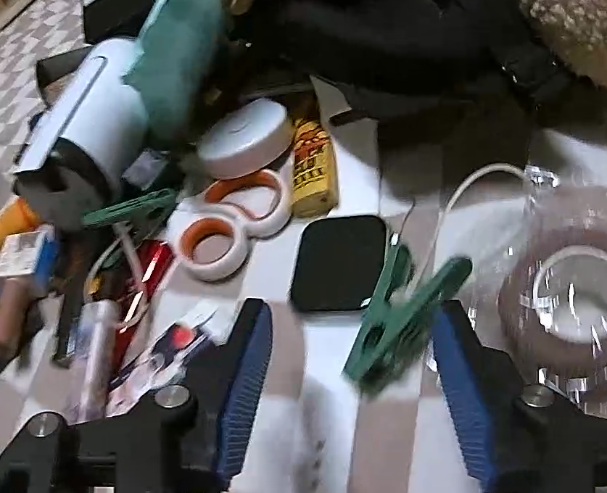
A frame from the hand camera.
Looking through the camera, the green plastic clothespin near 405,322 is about 0.133 meters away.
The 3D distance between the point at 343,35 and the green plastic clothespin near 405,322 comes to 0.110 meters.
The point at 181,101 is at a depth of 0.219 meters.
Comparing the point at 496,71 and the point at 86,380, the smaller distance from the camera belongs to the point at 496,71.
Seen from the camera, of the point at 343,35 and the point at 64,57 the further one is the point at 64,57.
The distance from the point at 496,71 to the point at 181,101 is 0.155 meters.
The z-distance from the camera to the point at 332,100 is 0.198 meters.
